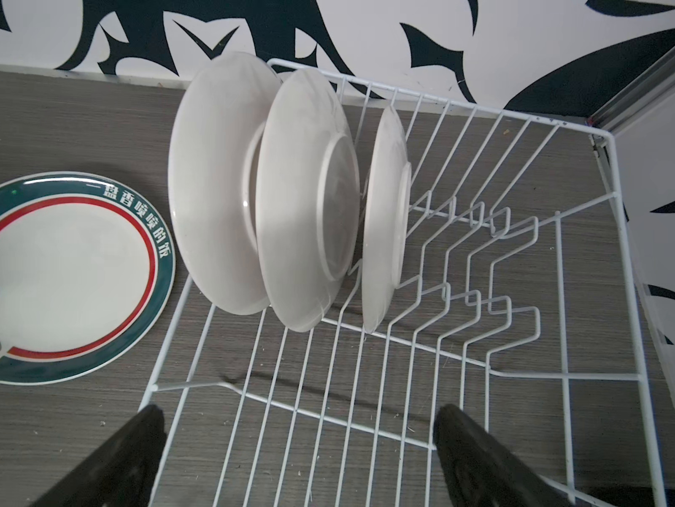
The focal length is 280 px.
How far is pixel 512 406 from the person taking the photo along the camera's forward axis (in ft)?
1.024

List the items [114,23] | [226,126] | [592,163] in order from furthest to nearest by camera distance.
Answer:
[592,163]
[114,23]
[226,126]

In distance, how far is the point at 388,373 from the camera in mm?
298

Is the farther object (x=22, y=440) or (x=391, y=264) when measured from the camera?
(x=22, y=440)

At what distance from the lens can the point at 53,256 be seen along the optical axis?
0.936ft

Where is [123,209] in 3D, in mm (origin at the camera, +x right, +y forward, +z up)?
(-249, 302, 48)

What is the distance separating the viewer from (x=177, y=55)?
1.283 ft

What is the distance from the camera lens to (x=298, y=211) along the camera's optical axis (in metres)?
0.181

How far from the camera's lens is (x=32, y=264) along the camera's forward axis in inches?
10.86

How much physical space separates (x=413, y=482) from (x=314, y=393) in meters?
0.115

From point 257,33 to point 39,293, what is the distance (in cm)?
39.4

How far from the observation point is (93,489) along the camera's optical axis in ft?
0.180

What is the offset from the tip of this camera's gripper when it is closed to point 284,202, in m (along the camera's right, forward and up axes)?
(-0.027, 0.078, 0.081)

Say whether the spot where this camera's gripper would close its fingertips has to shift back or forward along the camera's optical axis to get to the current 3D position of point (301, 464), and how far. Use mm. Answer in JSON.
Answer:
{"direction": "back", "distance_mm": 24}

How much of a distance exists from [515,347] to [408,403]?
0.139 meters

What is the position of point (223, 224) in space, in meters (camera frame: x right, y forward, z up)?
(-0.075, 0.178, 0.018)

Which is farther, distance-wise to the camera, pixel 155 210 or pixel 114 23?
pixel 114 23

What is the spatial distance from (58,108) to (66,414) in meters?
0.379

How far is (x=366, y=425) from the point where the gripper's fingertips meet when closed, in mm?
216

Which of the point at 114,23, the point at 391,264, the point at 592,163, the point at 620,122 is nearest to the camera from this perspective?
the point at 391,264

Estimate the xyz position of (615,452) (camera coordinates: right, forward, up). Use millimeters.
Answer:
(273, 314, -184)

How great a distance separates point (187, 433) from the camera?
26.0 centimetres

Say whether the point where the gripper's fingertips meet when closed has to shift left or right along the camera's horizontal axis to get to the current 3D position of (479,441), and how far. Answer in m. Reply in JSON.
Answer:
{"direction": "right", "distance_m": 0.042}

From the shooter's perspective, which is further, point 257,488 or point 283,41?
point 283,41

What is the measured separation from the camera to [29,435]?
9.42 inches

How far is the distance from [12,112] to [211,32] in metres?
0.300

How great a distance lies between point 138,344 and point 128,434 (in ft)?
0.882
